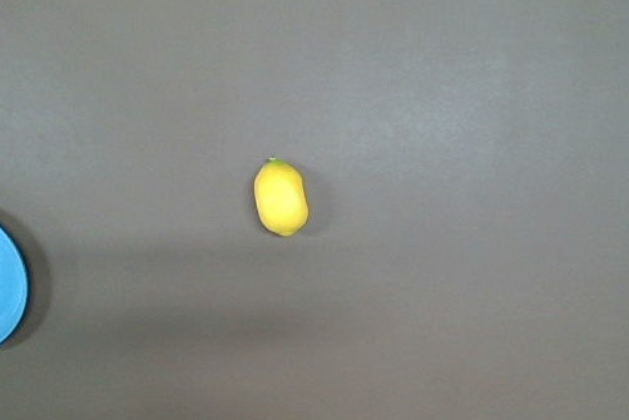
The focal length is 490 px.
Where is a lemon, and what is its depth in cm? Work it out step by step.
Position in the image: (280, 194)
Opposite edges: (272, 158), (288, 235)
Size in pixels = sqrt((288 - 272)^2 + (235 - 158)^2) = 79 px
Actual size: about 9.0 cm
Depth = focal length * actual size / size in pixels = 490 * 9.0 / 79 = 55.8 cm
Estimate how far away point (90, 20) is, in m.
0.556
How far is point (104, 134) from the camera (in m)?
0.581
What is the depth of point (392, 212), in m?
0.602
